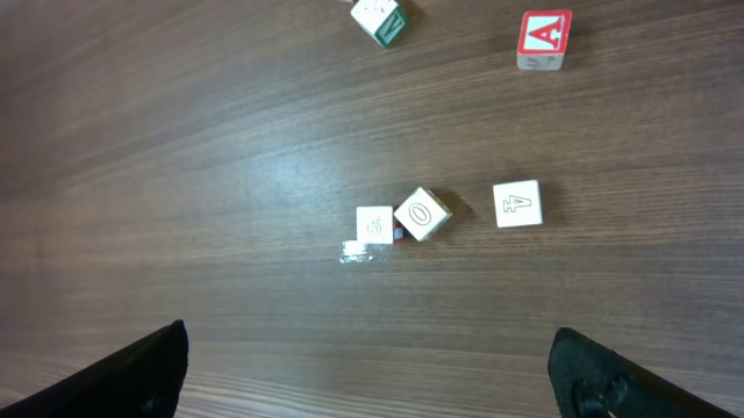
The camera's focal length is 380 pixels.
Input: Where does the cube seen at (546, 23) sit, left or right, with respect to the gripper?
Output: Right
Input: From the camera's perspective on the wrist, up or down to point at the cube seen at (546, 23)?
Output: Up
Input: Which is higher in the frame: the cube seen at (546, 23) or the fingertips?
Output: The cube seen at (546, 23)
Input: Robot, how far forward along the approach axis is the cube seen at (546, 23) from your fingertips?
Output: Roughly 21.1 centimeters
